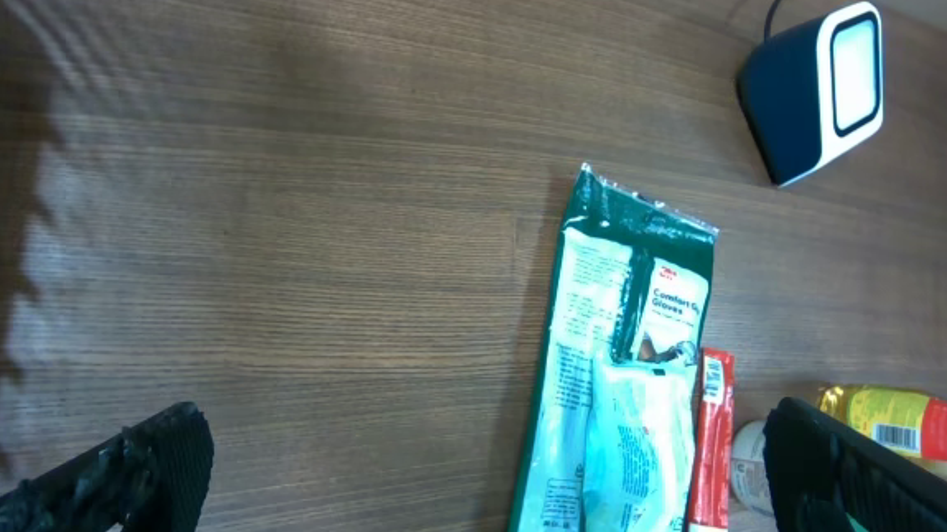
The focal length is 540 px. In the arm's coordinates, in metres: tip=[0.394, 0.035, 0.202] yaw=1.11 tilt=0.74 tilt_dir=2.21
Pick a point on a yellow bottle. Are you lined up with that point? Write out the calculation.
Yellow bottle: at (928, 429)
Spot straight below the gripper: (333, 370)
Offset right in the picture ~ 0.400 m
Offset up in the picture ~ -0.041 m
Picture right, in the arm's axes = (cos(yaw), sin(yaw)) = (cos(1.11), sin(1.11)) = (0.445, 0.896)
Picture up, in the arm's axes = (-sin(yaw), cos(yaw)) = (-0.896, 0.445)
Move = offset right * picture right + offset up * picture up = 0.400 * (0.445, 0.896) + (-0.041) * (-0.896, 0.445) = (0.215, 0.340) m
Goal = tip + move = (0.394, 0.035) + (0.215, 0.340) = (0.609, 0.375) m
Length of the move = sqrt(0.215**2 + 0.340**2) = 0.402 m
Lined up (within 0.02 m)? 0.402 >= 0.02, so no
